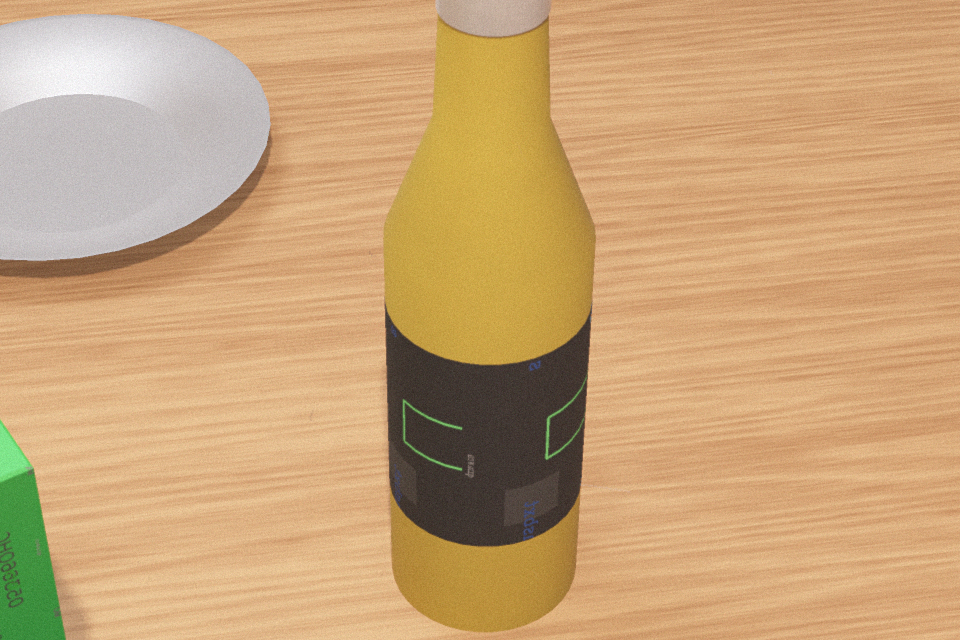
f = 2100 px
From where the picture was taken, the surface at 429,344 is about 58.5 cm away.
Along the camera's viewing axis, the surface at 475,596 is 64.9 cm out.
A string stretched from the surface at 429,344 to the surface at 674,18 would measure 37.7 cm.
